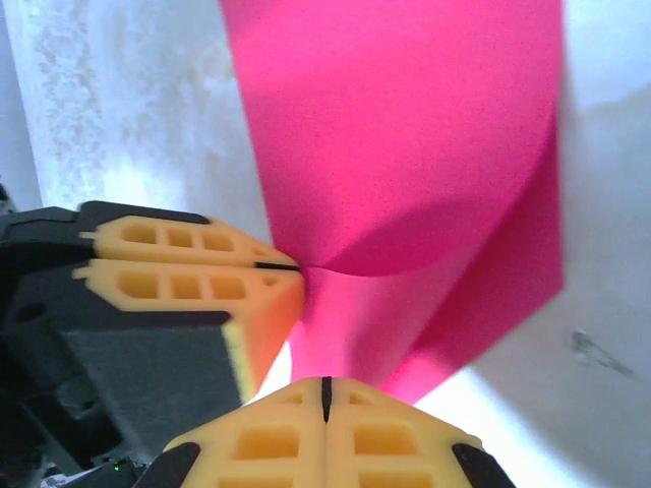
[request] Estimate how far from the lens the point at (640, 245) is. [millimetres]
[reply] ~68mm
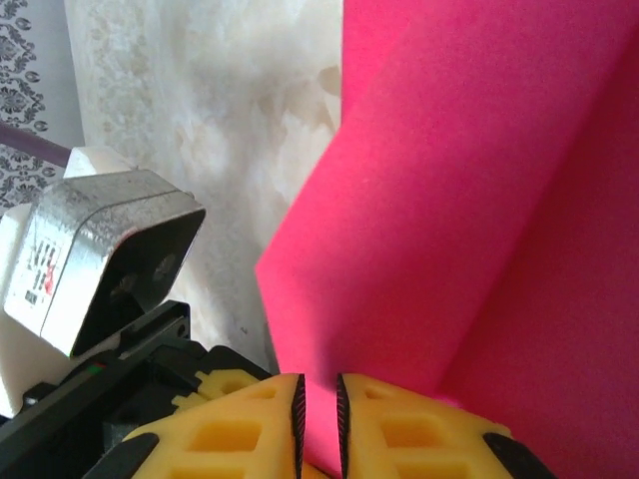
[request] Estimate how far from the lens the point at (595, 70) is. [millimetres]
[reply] ~61mm
